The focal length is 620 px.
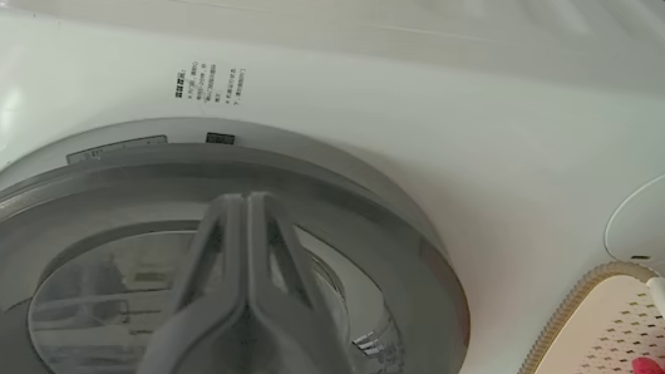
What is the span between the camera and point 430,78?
439 millimetres

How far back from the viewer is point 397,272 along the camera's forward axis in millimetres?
460

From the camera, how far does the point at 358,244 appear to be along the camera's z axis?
1.460ft

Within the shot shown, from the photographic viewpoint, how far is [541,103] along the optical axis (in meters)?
0.46

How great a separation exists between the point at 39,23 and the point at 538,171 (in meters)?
0.37

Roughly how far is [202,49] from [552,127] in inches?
9.83

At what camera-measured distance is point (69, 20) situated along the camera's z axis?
15.24 inches

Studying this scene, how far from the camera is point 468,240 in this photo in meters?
0.51

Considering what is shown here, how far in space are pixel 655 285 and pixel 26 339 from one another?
50.4 centimetres

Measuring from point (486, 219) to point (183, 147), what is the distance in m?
0.24

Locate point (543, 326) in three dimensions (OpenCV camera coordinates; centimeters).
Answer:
(17.6, 12.0, 57.1)

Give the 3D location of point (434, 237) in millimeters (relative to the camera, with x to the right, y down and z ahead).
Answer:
(70, 36, 467)

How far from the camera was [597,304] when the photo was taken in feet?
1.82

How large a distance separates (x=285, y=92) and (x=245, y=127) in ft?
0.12

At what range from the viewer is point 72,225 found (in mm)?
409

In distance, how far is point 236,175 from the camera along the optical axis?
40.2cm

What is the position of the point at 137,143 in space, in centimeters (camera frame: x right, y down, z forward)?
(-13.7, -3.0, 41.4)
